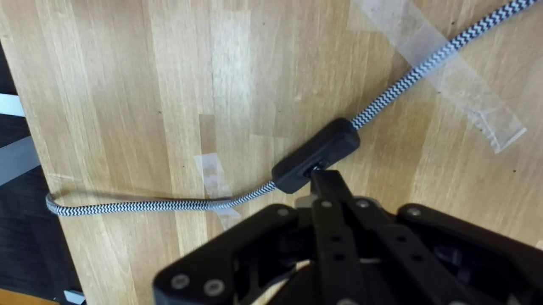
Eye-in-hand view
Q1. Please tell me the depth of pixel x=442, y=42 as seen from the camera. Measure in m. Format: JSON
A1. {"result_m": 0.154}

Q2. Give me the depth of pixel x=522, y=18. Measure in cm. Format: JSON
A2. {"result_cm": 14.5}

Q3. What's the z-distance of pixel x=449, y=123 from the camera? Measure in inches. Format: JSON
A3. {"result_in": 6.8}

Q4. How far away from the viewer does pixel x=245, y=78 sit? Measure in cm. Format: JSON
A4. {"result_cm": 18.5}

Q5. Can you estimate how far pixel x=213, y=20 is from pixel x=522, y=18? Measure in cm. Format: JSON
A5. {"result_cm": 15.2}

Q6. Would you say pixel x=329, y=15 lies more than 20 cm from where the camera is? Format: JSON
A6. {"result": false}

